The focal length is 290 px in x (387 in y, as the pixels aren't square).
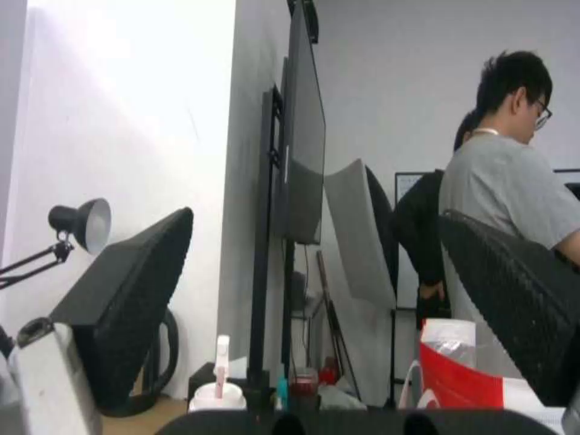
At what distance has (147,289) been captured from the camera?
8.0 centimetres

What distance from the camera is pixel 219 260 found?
916 mm

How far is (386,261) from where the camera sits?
1.769m

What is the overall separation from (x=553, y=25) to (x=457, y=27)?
2.698ft

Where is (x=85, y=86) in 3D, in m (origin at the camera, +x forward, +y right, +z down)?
(1.025, -0.723, -0.340)

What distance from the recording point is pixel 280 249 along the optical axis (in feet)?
4.729

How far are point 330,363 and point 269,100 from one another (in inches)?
98.90

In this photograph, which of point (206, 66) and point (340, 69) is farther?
point (340, 69)

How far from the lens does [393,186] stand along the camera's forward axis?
2983 mm

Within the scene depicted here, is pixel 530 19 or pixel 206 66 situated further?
pixel 530 19

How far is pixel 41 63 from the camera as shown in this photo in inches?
41.70

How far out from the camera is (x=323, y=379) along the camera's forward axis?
2.654 m

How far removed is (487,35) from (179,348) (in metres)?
3.444

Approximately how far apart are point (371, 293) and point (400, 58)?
2081 mm

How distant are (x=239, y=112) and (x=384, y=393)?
2.777 m

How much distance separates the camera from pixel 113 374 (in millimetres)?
68

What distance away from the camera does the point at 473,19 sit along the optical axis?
2.931 metres

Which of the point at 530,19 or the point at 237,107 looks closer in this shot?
the point at 237,107

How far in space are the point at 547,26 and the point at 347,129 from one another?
1.986 meters

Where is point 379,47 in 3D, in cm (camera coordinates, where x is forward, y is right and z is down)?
(311.6, 94.1, -133.7)

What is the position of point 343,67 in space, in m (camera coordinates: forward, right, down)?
(3.186, 0.567, -1.203)
